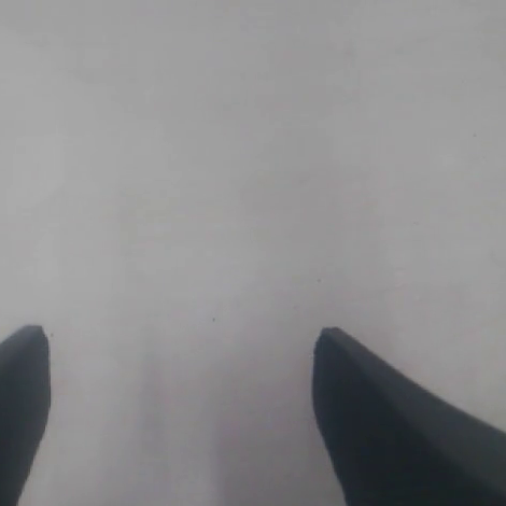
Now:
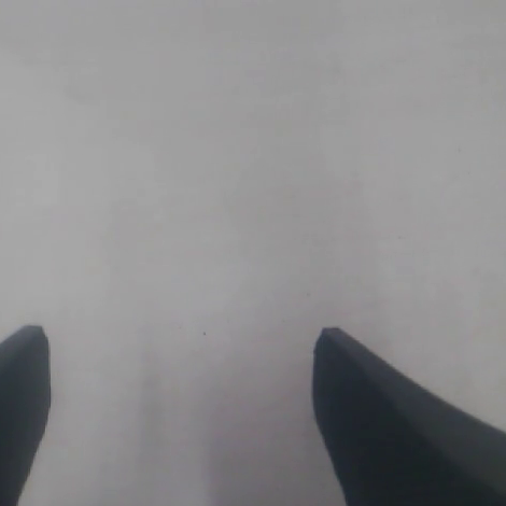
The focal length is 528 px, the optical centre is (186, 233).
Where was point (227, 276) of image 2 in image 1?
[236, 262]
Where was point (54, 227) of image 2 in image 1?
[62, 212]
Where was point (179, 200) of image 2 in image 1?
[187, 186]
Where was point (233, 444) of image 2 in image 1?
[241, 429]
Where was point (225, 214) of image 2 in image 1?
[234, 200]
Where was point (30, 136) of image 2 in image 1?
[38, 120]
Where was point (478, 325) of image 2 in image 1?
[490, 313]
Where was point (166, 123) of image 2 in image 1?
[175, 107]
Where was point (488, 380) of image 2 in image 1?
[499, 368]
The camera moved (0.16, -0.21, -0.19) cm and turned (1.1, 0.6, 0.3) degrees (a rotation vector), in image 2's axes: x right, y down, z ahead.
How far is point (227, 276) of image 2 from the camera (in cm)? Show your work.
In image 1: (236, 262)
Lens distortion: small
Corrected for the turn = (236, 262) rotated by (-1.1, -0.6, -0.3) degrees = (231, 272)
Parallax in x = 231 - 227 = 4 px, too small to triangulate
Depth ≈ 23.4 cm
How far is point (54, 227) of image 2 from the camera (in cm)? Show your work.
In image 1: (62, 212)
Lens distortion: small
Corrected for the turn = (62, 212) rotated by (-1.1, -0.6, -0.3) degrees = (56, 223)
Parallax in y = 223 - 227 = -4 px, too small to triangulate
Depth ≈ 24.7 cm
